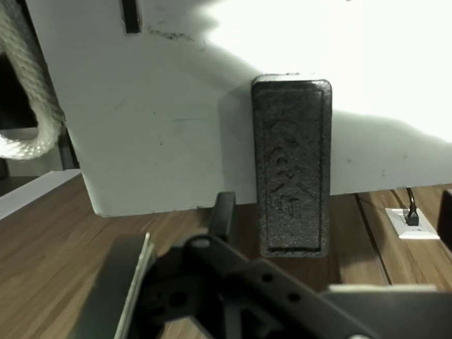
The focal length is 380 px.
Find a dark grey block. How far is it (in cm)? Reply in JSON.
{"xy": [291, 98], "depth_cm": 22.4}
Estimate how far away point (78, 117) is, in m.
0.28
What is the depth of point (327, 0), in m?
0.24
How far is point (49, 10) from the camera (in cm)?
25.7
